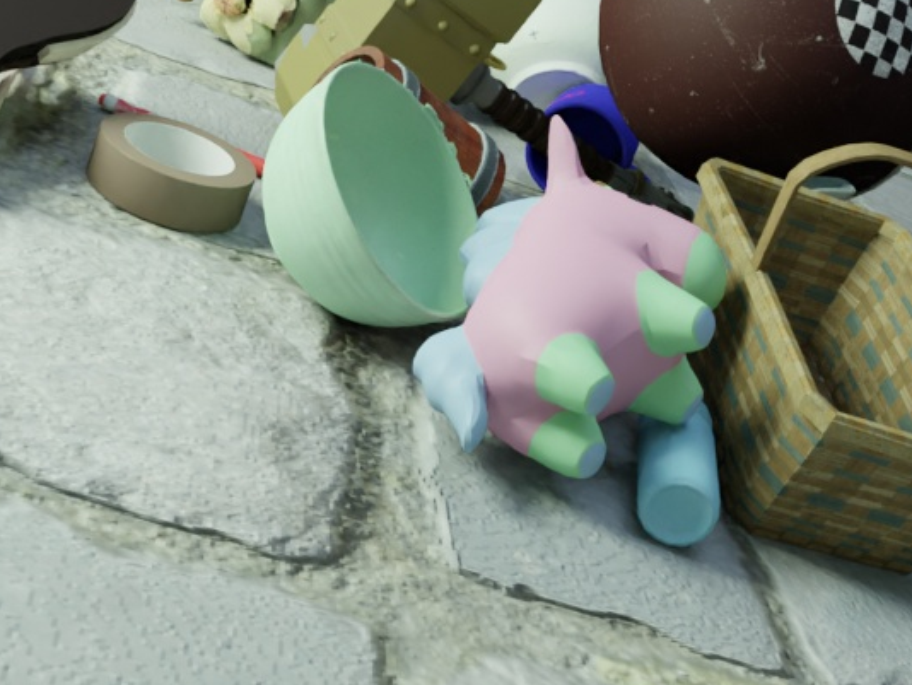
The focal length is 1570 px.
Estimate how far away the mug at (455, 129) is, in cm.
96.8
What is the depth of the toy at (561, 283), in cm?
81.7
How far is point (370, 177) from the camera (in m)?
0.82
